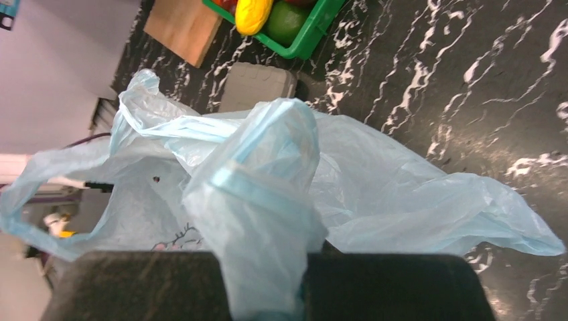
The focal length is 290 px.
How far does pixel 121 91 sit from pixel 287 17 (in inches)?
21.19

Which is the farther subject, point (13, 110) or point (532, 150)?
point (13, 110)

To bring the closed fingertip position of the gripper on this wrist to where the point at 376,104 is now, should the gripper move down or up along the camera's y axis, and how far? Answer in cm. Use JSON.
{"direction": "up", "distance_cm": 10.2}

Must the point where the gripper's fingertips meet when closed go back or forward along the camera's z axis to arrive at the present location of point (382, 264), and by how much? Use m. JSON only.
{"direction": "back", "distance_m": 0.116}

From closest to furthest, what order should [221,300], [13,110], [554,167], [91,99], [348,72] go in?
[221,300] → [554,167] → [348,72] → [13,110] → [91,99]

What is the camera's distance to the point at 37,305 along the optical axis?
91.8cm

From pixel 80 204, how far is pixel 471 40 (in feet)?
3.221

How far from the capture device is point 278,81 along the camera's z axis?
44.2cm

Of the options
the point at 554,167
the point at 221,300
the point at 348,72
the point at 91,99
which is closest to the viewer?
the point at 221,300

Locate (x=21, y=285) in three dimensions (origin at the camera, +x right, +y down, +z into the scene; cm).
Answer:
(-89.2, 41.4, 97.7)

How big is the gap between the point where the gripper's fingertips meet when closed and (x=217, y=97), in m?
0.464

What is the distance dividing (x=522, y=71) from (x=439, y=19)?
0.118 m

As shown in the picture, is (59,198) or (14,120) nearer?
(14,120)

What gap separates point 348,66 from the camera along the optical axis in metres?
0.434

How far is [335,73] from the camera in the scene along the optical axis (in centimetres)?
44.4

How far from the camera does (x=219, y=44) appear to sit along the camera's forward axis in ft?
1.883

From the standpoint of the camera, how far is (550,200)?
30.8 cm

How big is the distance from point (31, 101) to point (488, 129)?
910mm

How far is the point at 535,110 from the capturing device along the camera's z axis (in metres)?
0.318

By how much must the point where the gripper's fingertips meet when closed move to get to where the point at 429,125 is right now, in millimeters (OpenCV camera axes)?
(188, -68, 224)

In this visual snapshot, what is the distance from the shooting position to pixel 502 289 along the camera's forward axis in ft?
1.065

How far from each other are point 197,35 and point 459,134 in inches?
20.17

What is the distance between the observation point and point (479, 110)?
0.346 meters

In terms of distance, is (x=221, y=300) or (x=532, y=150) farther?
(x=532, y=150)

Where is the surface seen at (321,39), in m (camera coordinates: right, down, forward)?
(0.059, -0.197, 0.459)

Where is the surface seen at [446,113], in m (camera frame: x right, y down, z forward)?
(0.204, -0.063, 0.364)

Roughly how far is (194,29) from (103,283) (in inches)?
25.87
